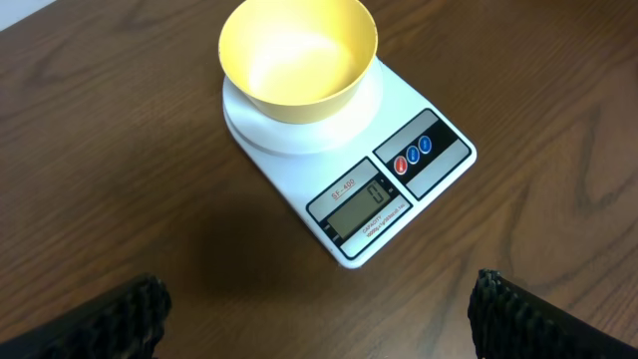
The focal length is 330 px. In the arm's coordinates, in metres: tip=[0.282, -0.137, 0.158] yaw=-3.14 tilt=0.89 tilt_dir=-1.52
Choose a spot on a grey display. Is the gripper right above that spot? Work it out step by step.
Grey display: at (371, 198)
Going straight down, the gripper lands at: (332, 315)
Gap right in the image ≈ 0.032 m
Gap up in the image ≈ 0.086 m
Image right, in the arm's axes = (cos(yaw), sin(yaw)) = (cos(-3.14), sin(-3.14)) = (-1.000, -0.002)
Image up, in the arm's axes = (-sin(yaw), cos(yaw)) = (0.002, -1.000)
Move = gap right × image right + gap up × image up = 0.032 × (-1.000, -0.002) + 0.086 × (0.002, -1.000) = (-0.032, -0.086) m
Goal = tip + move = (0.282, -0.137) + (-0.032, -0.086) = (0.250, -0.223) m
Length of the move = √((-0.032)² + (-0.086)²) = 0.092 m
Lined up (within 0.02 m)? 0.092 ≥ 0.02, so no
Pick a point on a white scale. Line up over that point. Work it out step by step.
White scale: at (360, 166)
Going straight down, the gripper lands at: (332, 315)
Gap right in the image ≈ 0.024 m
Gap up in the image ≈ 0.113 m
Image right, in the arm's axes = (cos(yaw), sin(yaw)) = (cos(-3.14), sin(-3.14)) = (-1.000, -0.002)
Image up, in the arm's axes = (-sin(yaw), cos(yaw)) = (0.002, -1.000)
Move = gap right × image right + gap up × image up = 0.024 × (-1.000, -0.002) + 0.113 × (0.002, -1.000) = (-0.024, -0.113) m
Goal = tip + move = (0.282, -0.137) + (-0.024, -0.113) = (0.258, -0.250) m
Length of the move = √((-0.024)² + (-0.113)²) = 0.116 m
Already lined up (within 0.02 m)? 0.116 ≥ 0.02, so no
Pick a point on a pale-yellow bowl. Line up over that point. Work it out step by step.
Pale-yellow bowl: at (297, 44)
Going straight down, the gripper lands at: (332, 315)
Gap right in the image ≈ -0.029 m
Gap up in the image ≈ 0.222 m
Image right, in the arm's axes = (cos(yaw), sin(yaw)) = (cos(-3.14), sin(-3.14)) = (-1.000, -0.002)
Image up, in the arm's axes = (-sin(yaw), cos(yaw)) = (0.002, -1.000)
Move = gap right × image right + gap up × image up = -0.029 × (-1.000, -0.002) + 0.222 × (0.002, -1.000) = (0.029, -0.222) m
Goal = tip + move = (0.282, -0.137) + (0.029, -0.222) = (0.311, -0.359) m
Length of the move = √(0.029² + (-0.222)²) = 0.224 m
Already lined up (within 0.02 m)? 0.224 ≥ 0.02, so no
